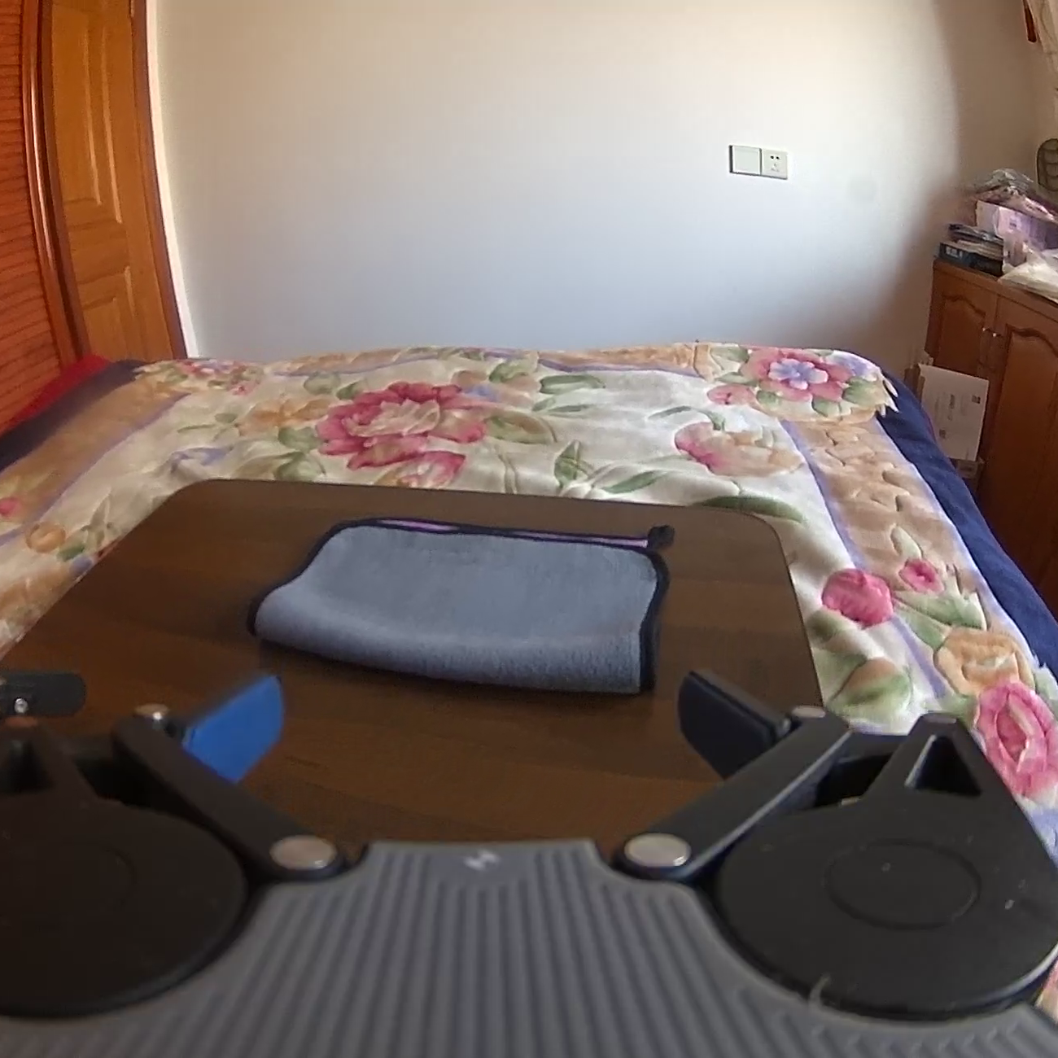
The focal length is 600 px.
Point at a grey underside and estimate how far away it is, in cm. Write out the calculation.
Pixel: (511, 611)
Opposite edges: (271, 592), (642, 621)
Apparent size = √((642 − 271)² + (621 − 592)²) = 372 px
True size ≈ 27.9 cm
Depth = focal length × true size / apparent size = 600 × 27.9 / 372 = 45.0 cm
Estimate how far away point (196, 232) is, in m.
1.756
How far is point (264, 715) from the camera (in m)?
0.114
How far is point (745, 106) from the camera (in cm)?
123.6
